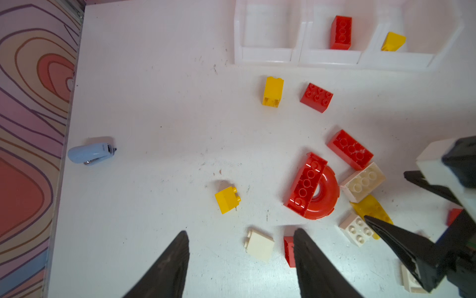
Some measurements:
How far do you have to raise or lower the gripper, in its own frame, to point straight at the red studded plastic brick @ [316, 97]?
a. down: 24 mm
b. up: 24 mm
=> b. up: 24 mm
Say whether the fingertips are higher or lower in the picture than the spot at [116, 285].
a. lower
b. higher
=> b. higher
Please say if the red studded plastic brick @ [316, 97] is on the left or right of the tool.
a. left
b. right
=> b. right
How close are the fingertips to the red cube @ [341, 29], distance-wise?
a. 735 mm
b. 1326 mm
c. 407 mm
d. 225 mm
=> c. 407 mm
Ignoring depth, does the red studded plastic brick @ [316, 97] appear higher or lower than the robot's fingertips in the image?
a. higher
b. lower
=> a. higher
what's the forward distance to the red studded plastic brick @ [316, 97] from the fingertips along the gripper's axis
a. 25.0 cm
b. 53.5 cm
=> a. 25.0 cm
